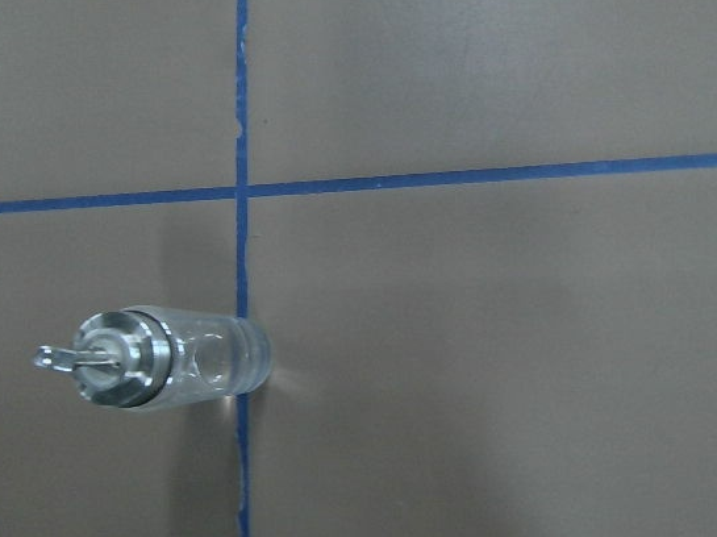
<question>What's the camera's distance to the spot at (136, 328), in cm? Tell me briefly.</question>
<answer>From the viewpoint of this photo, the spot at (136, 328) is 32.9 cm away.</answer>
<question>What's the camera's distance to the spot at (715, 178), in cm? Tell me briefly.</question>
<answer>From the viewpoint of this photo, the spot at (715, 178) is 43.5 cm away.</answer>
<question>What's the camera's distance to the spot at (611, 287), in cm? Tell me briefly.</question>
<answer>From the viewpoint of this photo, the spot at (611, 287) is 44.1 cm away.</answer>
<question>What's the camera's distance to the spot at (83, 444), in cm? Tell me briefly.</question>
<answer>From the viewpoint of this photo, the spot at (83, 444) is 50.5 cm away.</answer>
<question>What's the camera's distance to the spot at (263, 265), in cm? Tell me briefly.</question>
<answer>From the viewpoint of this photo, the spot at (263, 265) is 49.2 cm away.</answer>
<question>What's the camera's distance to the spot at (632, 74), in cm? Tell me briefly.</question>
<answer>From the viewpoint of this photo, the spot at (632, 74) is 45.3 cm away.</answer>
